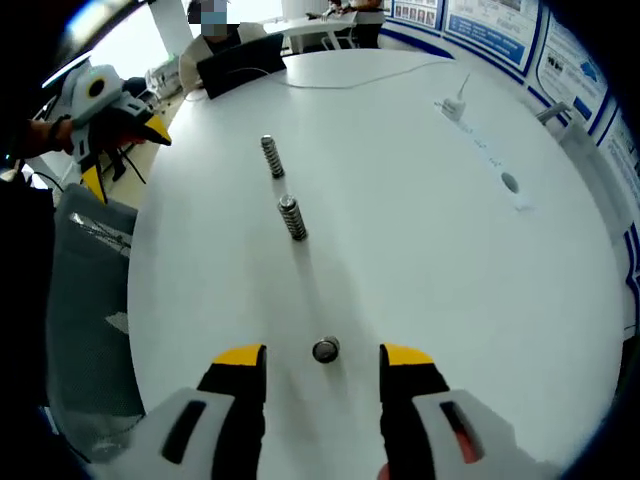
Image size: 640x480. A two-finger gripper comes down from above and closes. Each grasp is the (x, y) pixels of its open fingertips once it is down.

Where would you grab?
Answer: [[264, 176], [282, 143]]

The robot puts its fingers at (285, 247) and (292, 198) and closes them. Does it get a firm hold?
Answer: Yes

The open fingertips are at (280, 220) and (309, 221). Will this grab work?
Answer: Yes

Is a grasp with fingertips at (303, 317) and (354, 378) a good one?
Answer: Yes

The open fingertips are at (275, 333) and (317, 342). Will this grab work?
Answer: No

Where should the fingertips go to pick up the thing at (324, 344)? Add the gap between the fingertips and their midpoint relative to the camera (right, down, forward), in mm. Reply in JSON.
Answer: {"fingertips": [[306, 334], [349, 361]], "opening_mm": 38, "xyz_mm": [3, 72, 140]}

